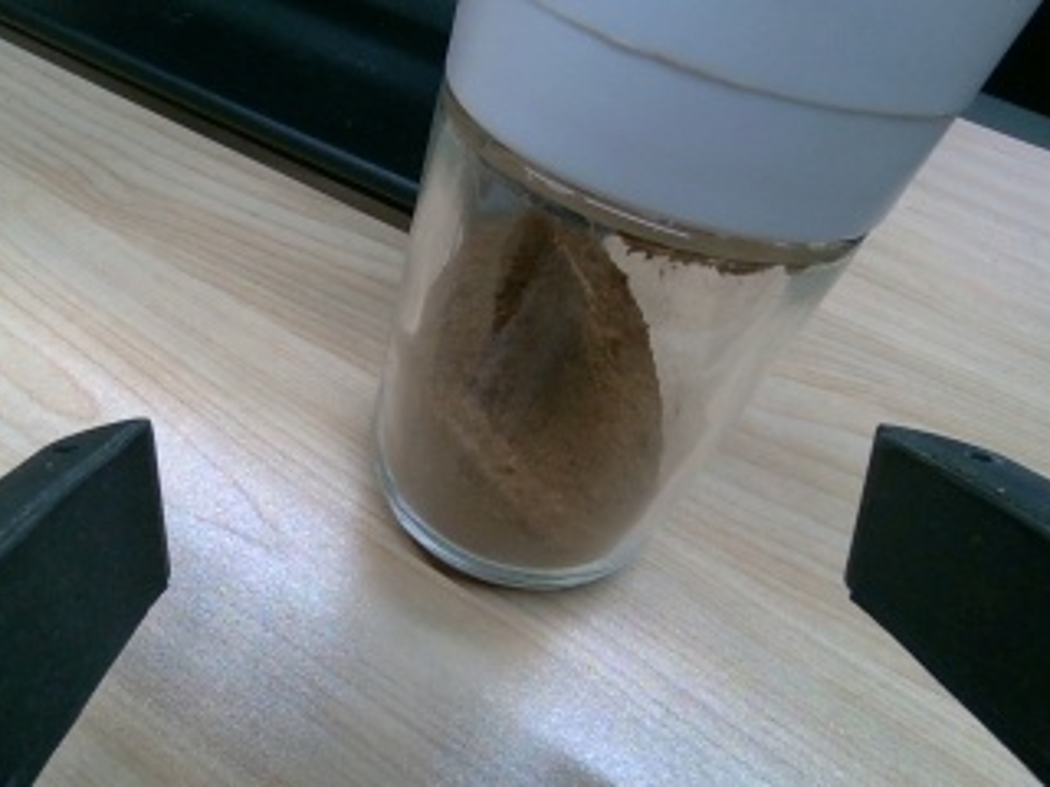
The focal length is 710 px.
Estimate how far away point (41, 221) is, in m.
0.184
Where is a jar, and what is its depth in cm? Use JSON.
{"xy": [661, 181], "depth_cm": 7.2}
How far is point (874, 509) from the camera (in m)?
0.087
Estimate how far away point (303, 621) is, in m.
0.123
